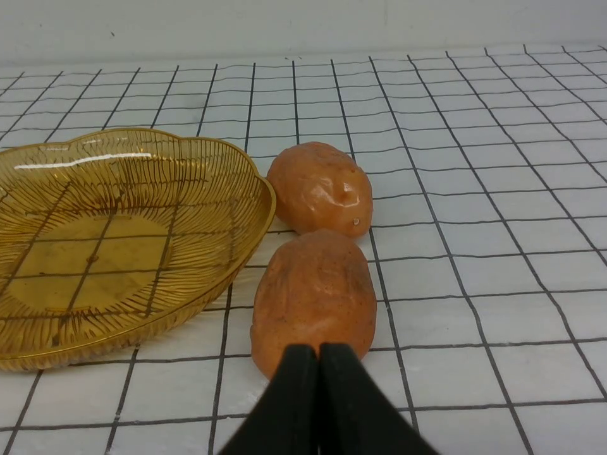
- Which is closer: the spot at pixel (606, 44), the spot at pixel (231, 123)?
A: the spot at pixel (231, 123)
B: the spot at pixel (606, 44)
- A
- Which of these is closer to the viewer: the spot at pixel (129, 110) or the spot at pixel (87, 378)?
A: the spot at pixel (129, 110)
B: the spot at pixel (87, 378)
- B
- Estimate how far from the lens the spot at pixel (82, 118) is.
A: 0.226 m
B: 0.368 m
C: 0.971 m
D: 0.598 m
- D
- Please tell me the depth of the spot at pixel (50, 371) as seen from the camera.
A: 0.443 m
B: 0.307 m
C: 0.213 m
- B
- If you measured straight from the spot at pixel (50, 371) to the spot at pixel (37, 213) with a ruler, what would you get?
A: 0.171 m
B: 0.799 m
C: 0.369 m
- A
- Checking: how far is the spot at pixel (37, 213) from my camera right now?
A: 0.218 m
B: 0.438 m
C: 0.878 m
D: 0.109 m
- B
